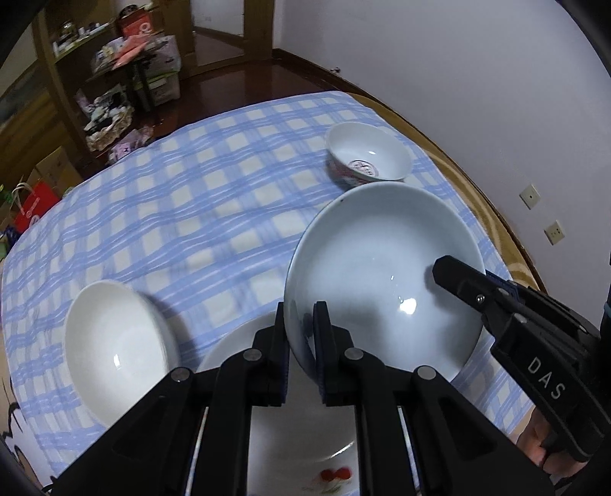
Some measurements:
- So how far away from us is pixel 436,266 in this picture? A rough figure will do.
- 12 cm
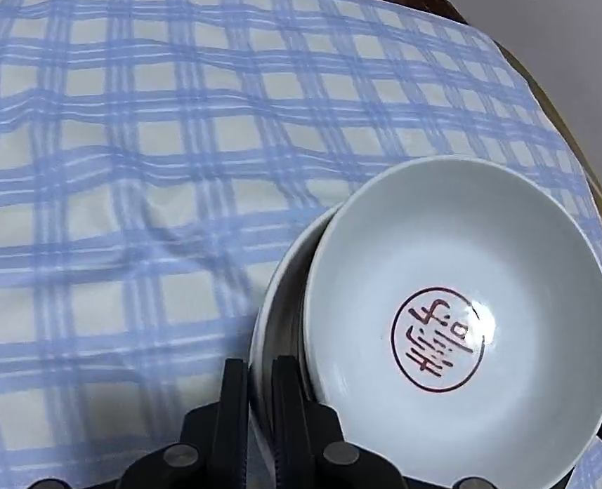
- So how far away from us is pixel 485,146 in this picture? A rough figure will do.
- 38 cm
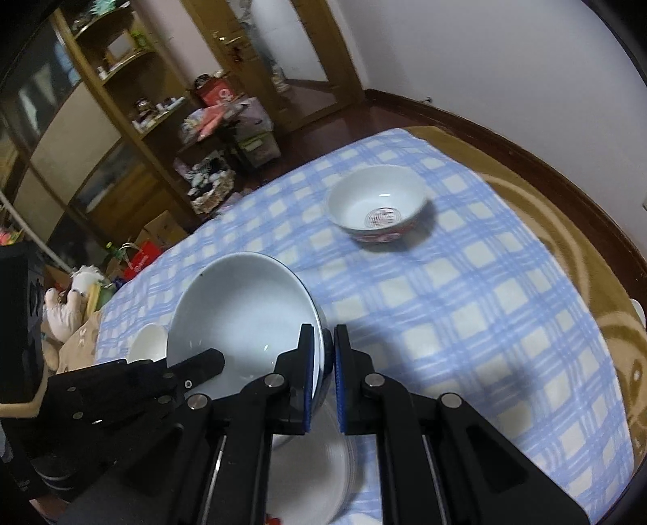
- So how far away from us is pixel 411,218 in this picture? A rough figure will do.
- 23 cm
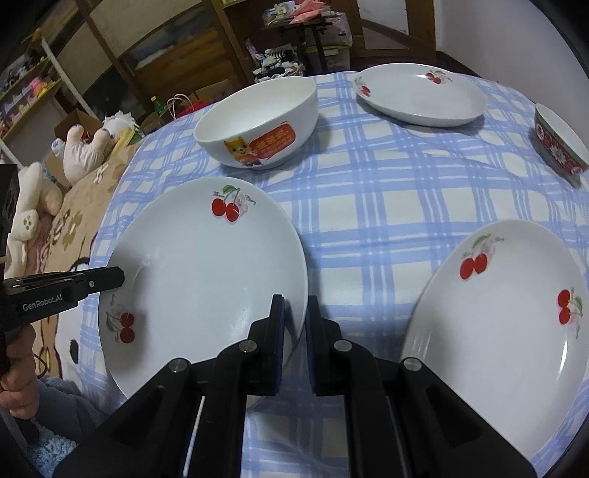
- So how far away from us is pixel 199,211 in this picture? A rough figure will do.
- 18 cm
